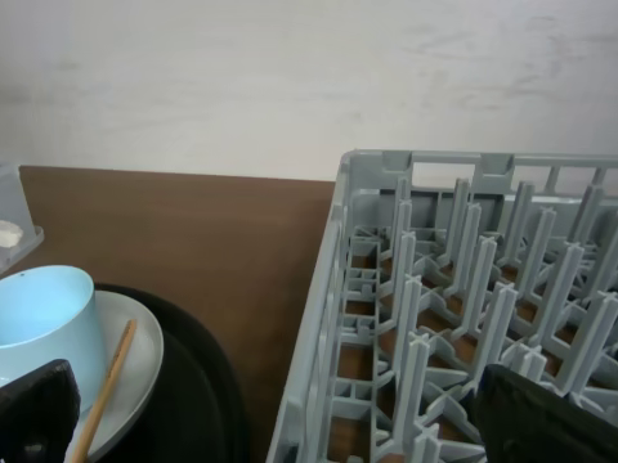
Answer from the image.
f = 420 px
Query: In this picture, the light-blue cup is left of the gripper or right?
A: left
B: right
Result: A
